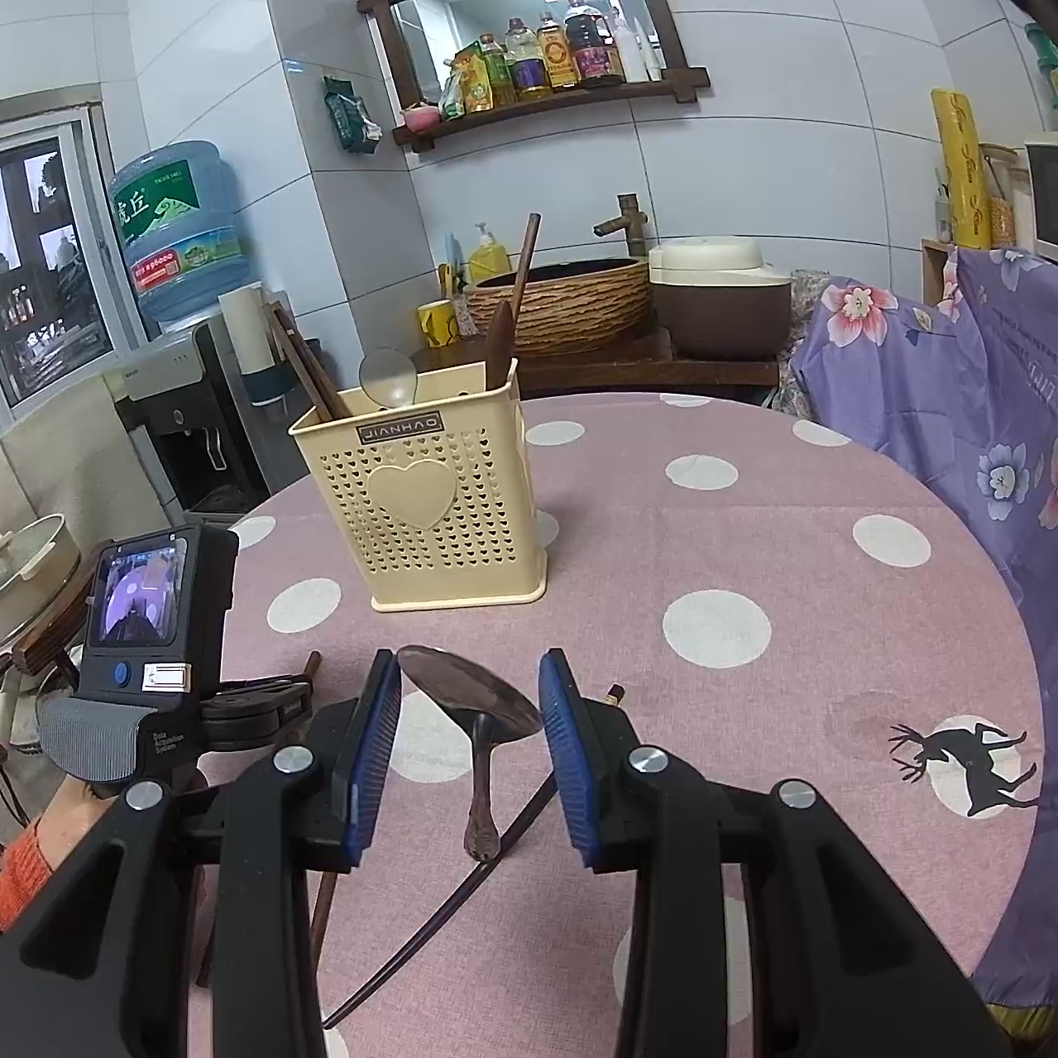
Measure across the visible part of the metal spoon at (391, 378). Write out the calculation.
Real span ≈ 3.7 cm
Endpoints: (360, 378), (417, 378)
Span in the image = 417 − 360 = 57 px
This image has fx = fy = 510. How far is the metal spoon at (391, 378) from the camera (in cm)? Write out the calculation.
Depth = focal length × real span ÷ span in the image = 510 × 3.7 ÷ 57 = 33.1 cm
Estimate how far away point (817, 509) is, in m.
0.355
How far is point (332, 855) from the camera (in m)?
0.062
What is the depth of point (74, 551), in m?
0.628
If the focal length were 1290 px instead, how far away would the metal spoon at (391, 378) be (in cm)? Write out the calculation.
Depth = focal length × real span ÷ span in the image = 1290 × 3.7 ÷ 57 = 83.7 cm
